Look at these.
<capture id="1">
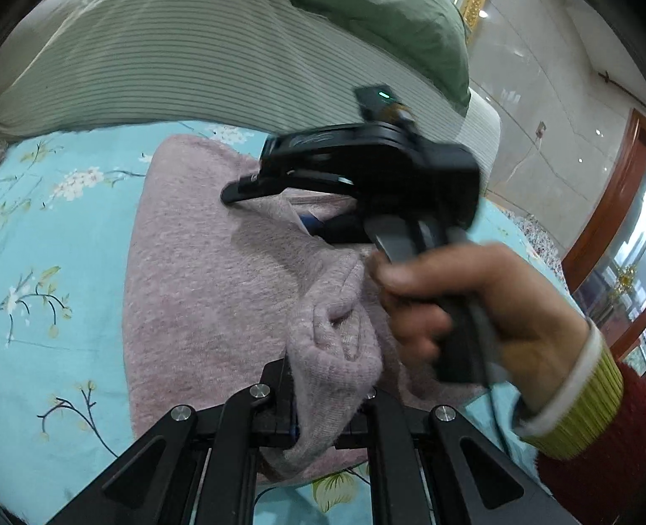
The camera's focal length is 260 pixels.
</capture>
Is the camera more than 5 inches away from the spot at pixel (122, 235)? Yes
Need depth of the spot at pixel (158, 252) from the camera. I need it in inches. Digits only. 5.1
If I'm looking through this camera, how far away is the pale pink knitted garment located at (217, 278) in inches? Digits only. 5.5
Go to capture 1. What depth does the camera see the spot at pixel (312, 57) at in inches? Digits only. 13.8
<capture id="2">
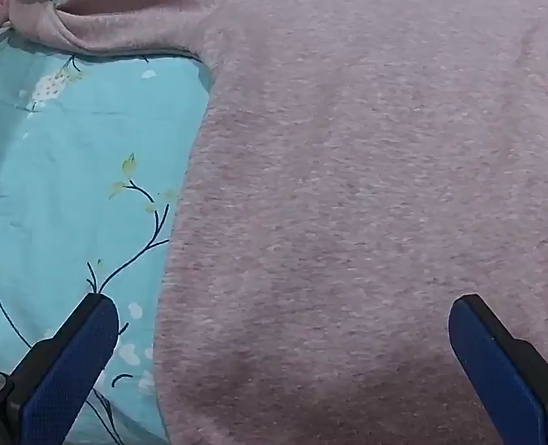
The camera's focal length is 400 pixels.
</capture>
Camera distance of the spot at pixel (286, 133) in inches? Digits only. 9.7
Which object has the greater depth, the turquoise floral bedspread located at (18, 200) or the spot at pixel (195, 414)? turquoise floral bedspread located at (18, 200)
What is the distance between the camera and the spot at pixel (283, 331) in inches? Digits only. 7.5
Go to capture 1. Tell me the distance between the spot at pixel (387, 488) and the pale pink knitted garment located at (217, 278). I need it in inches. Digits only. 5.1
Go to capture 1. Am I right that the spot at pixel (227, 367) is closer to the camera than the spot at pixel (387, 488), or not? No
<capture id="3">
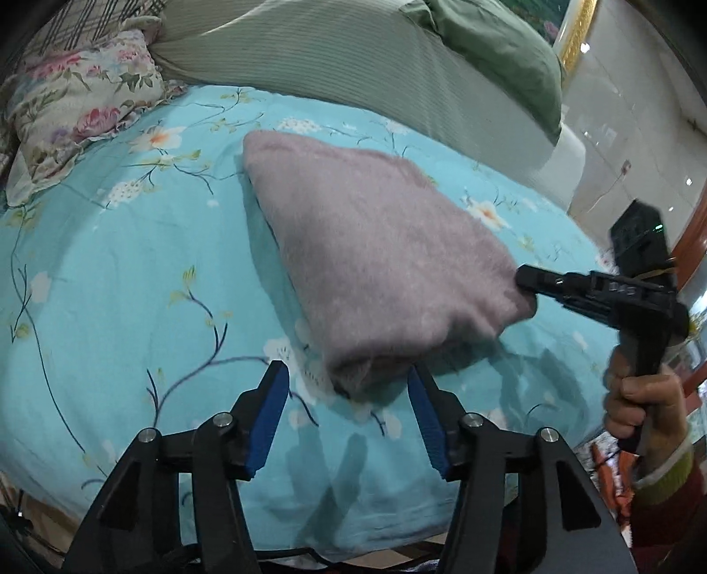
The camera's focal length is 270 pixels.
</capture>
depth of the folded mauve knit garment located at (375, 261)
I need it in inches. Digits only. 6.6
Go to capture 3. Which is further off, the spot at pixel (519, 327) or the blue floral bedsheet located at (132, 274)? spot at pixel (519, 327)
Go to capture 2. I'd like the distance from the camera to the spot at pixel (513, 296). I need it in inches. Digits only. 7.3
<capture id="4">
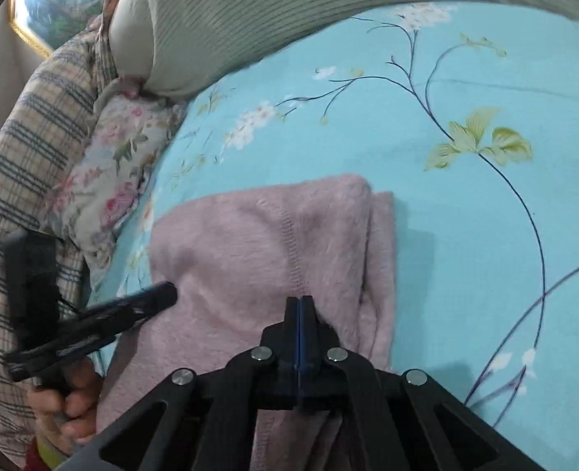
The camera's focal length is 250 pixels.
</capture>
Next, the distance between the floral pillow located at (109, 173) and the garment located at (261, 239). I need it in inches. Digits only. 19.2
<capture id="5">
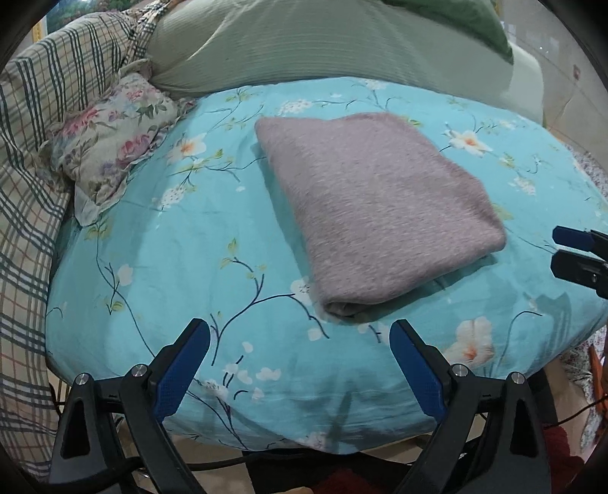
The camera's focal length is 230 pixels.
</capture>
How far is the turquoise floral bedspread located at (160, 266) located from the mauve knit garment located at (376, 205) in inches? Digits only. 9.1
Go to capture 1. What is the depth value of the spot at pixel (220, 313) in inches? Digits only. 5.1
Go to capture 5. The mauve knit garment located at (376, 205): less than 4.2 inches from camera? No
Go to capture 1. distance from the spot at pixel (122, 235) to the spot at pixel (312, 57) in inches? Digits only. 16.1
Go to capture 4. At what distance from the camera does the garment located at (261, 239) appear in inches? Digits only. 5.5
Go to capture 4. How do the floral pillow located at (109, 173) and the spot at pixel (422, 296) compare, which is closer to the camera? spot at pixel (422, 296)
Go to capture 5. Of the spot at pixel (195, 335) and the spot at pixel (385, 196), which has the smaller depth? spot at pixel (195, 335)
